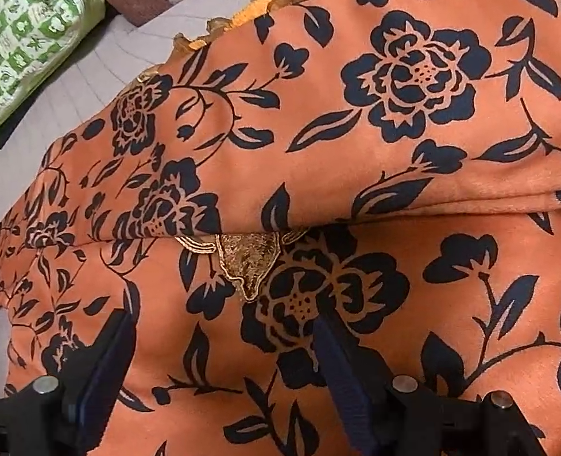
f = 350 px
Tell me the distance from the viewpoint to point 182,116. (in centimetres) 19.3 centimetres
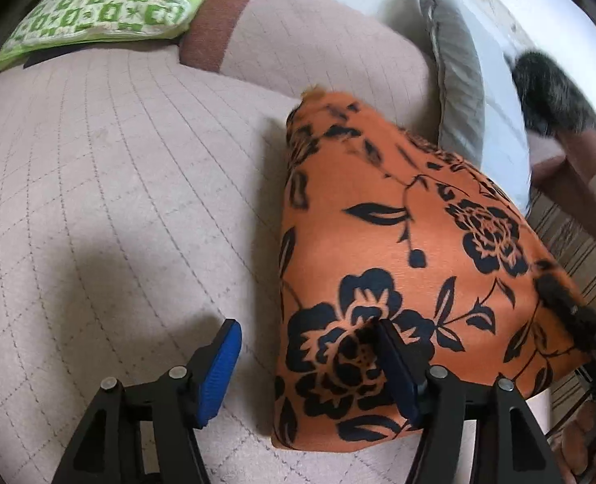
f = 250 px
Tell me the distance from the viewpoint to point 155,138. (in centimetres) 17.9 centimetres
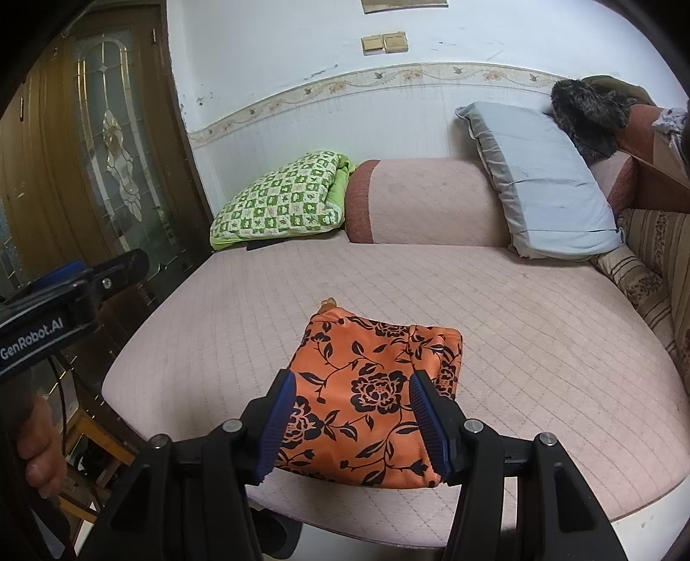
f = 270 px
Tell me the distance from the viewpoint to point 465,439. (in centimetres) 7.5 centimetres
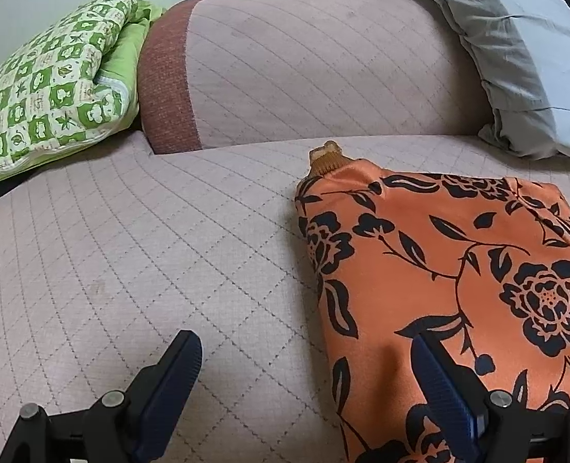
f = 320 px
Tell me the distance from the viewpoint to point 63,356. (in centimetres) 17.3 centimetres
